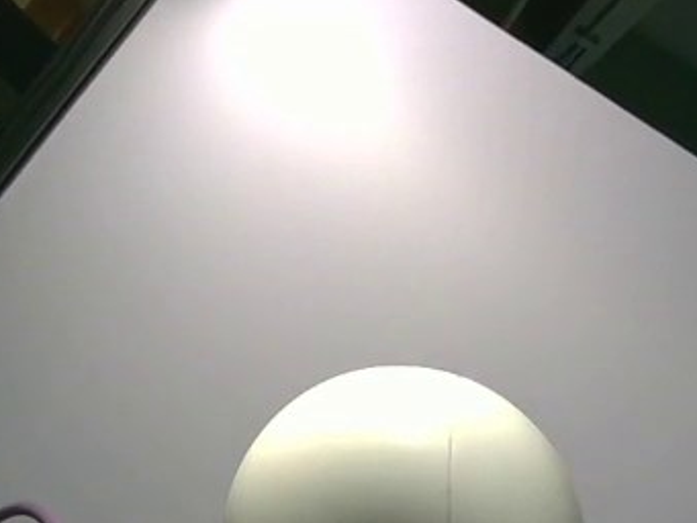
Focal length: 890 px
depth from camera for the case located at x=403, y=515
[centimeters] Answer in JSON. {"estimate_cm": 8.6}
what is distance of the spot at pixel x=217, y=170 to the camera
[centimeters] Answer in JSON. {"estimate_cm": 74.0}
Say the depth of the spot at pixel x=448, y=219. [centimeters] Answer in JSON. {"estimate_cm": 74.7}
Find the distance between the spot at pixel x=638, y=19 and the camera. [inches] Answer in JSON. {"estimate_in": 120.9}
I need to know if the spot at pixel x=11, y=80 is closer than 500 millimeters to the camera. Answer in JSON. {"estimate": false}
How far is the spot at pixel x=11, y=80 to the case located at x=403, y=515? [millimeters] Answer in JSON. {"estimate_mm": 829}
